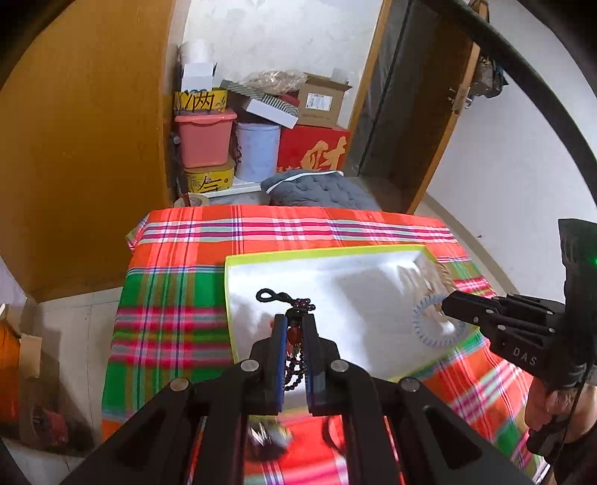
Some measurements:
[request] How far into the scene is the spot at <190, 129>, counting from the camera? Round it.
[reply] 0.62 m
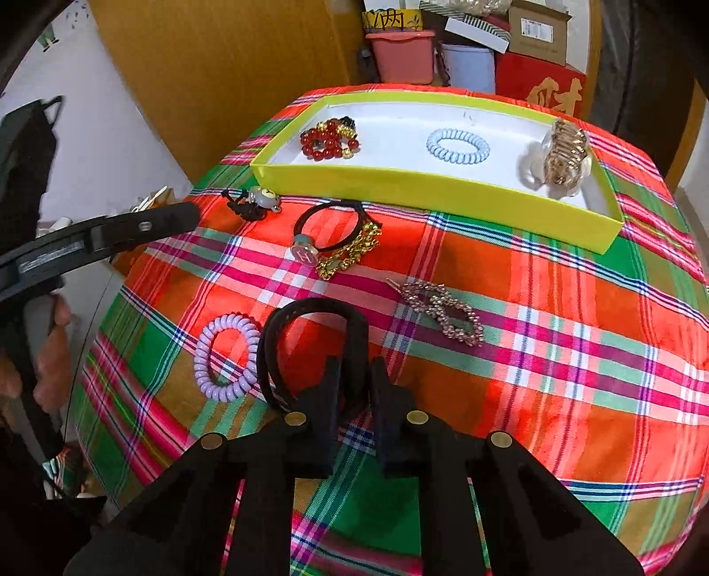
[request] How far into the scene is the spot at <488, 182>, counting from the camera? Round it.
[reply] 0.18 m
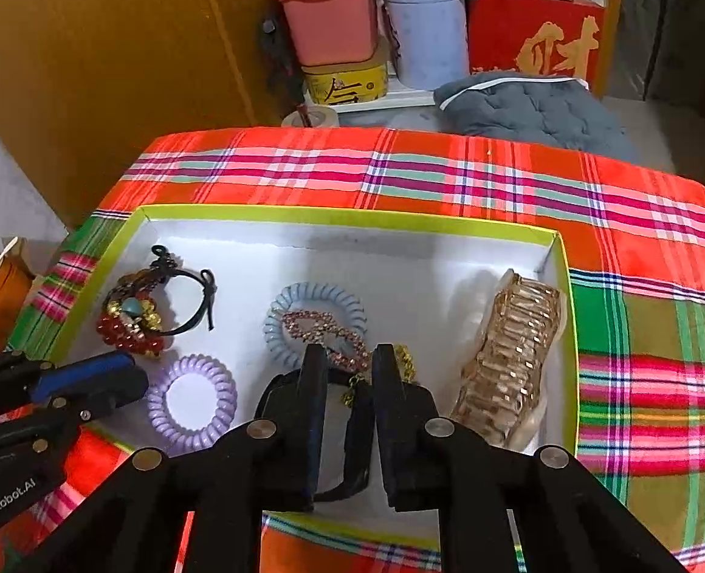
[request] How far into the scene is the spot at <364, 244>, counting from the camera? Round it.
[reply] 0.22 m
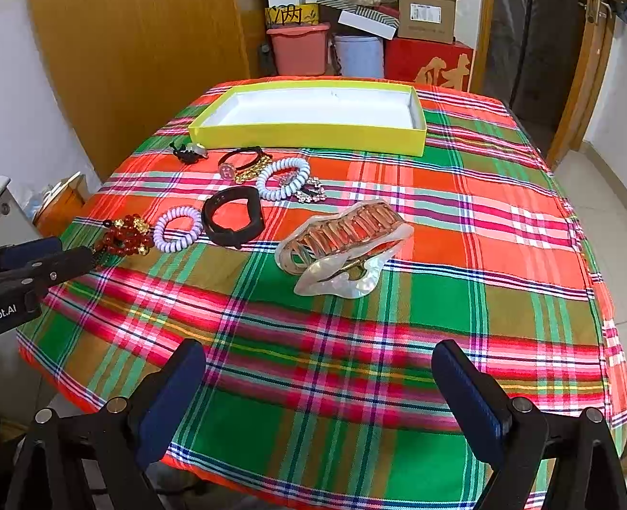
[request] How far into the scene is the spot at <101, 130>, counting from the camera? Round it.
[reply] 0.86 m
